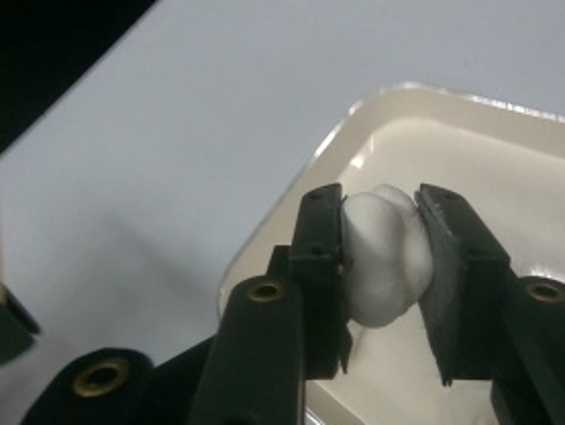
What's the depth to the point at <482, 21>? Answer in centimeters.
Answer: About 24.0 cm from the camera.
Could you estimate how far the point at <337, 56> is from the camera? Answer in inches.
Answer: Approximately 11.2 in.
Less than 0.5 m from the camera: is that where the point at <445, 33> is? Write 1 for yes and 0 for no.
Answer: 1
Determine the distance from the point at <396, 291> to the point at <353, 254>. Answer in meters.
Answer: Somewhere around 0.011 m.
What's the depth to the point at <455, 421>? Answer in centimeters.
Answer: 14.8 cm, roughly.
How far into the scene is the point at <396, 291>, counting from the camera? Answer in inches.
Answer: That's 3.4 in.
